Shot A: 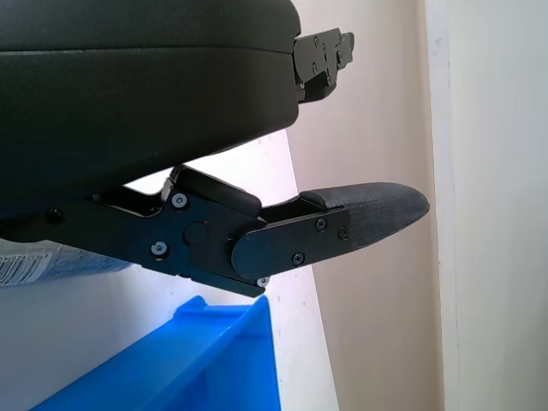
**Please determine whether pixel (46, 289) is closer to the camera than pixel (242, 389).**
yes

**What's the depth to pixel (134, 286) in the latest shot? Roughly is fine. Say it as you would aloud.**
twenty-four centimetres

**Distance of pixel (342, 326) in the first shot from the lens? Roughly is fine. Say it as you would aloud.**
sixty-four centimetres

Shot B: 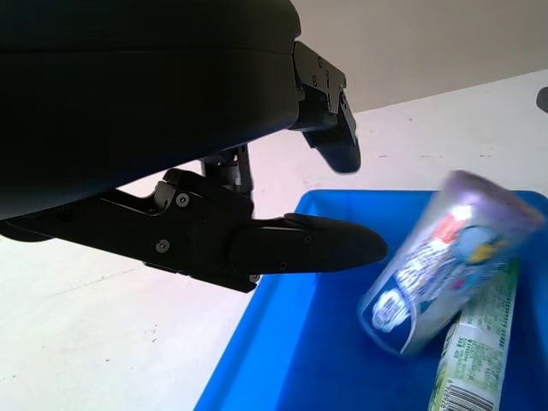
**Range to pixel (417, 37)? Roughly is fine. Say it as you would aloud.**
forty-nine centimetres

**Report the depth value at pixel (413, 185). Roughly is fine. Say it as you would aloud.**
thirty-six centimetres

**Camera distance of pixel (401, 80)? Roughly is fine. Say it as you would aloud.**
fifty-one centimetres

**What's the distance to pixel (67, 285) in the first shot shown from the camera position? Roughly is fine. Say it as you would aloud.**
nineteen centimetres

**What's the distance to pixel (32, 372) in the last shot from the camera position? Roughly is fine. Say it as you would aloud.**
twenty-seven centimetres

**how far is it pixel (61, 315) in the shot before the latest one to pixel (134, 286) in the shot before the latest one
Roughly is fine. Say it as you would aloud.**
five centimetres

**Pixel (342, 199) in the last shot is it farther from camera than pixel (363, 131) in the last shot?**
no

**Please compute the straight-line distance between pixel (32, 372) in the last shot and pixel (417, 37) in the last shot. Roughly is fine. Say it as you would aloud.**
sixty centimetres

